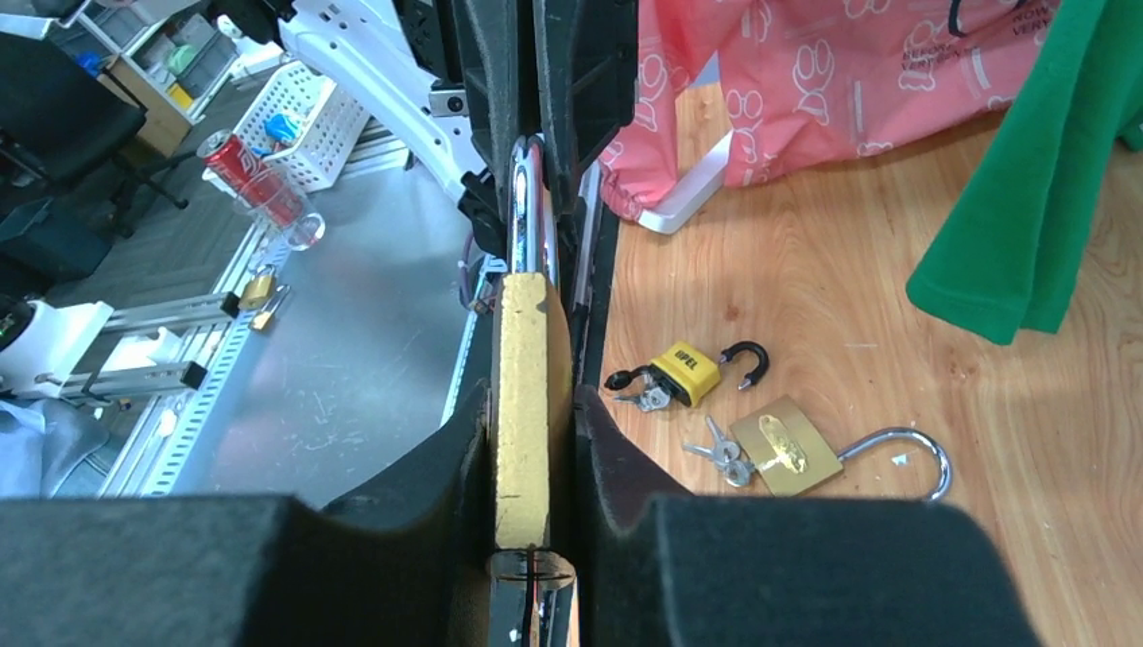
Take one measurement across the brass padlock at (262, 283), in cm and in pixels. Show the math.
Real size ≈ 7.5 cm
Opposite edges: (246, 311), (273, 265)
Size in pixels = √((273 - 246)² + (311 - 265)²) = 53 px
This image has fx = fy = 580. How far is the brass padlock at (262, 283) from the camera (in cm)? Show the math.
Depth = focal length × real size / size in pixels = 580 × 7.5 / 53 = 82.1 cm
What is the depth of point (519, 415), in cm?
9.7
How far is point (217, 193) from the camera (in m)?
3.09
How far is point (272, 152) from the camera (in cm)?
90.8
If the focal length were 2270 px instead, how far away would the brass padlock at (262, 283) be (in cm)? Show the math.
Depth = focal length × real size / size in pixels = 2270 × 7.5 / 53 = 321.2 cm
